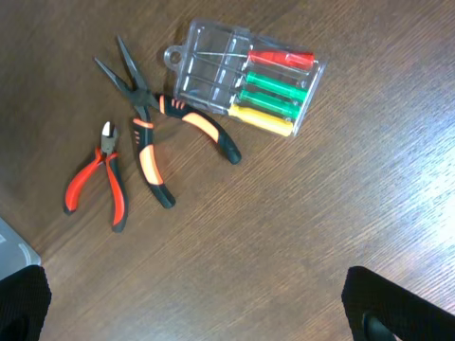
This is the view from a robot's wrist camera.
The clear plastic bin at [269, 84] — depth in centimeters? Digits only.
26.0
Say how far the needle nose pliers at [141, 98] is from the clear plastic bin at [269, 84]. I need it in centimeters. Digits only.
11.6
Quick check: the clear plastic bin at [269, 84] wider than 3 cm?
yes
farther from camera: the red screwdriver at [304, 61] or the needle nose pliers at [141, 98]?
needle nose pliers
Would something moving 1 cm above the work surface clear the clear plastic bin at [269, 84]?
no
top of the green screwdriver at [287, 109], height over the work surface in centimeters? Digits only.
1.7
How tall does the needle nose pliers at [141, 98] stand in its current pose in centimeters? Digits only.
1.7
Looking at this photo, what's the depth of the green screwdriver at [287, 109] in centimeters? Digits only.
25.6
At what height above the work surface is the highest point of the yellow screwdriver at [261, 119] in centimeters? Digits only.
2.2
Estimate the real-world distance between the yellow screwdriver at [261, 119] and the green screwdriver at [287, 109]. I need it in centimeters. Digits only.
2.4
